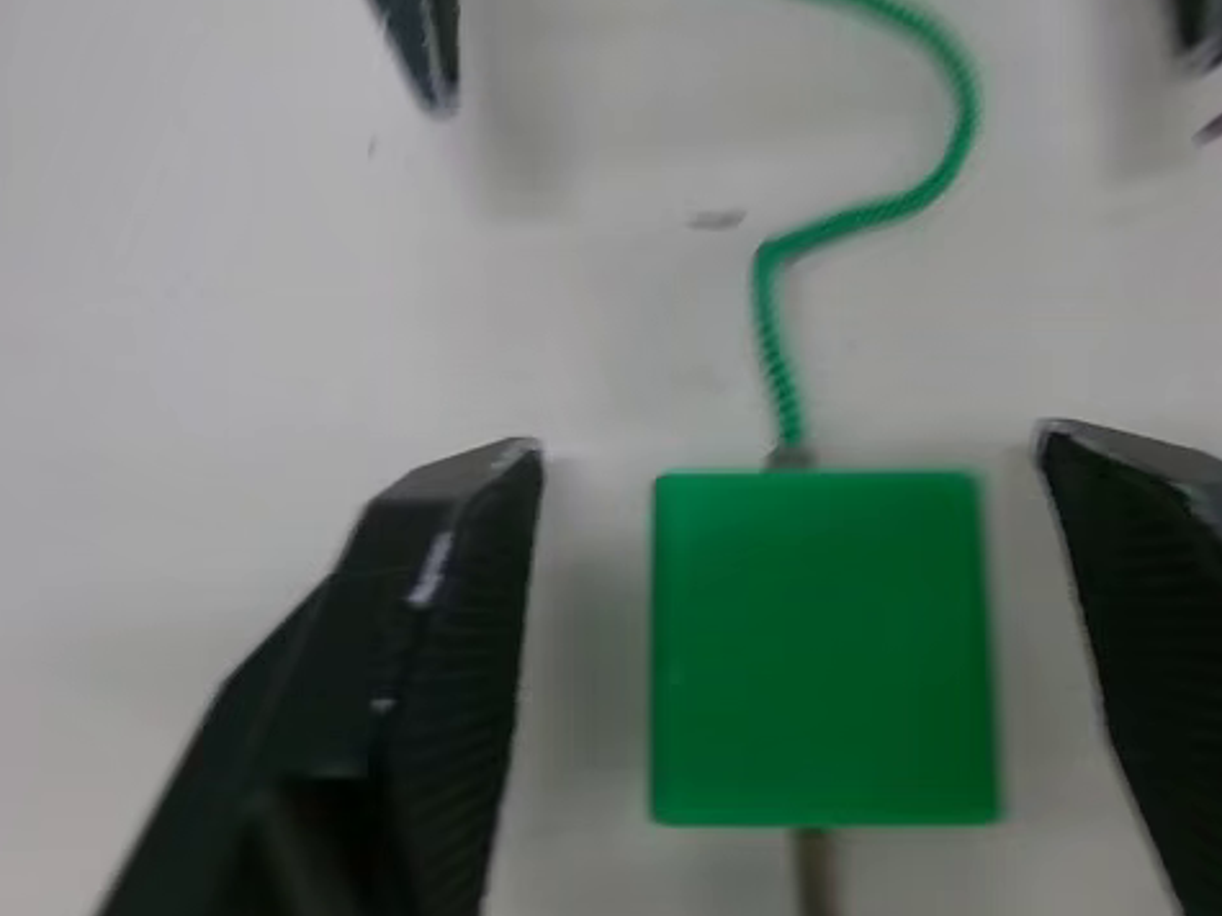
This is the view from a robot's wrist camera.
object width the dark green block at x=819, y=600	0.03 meters
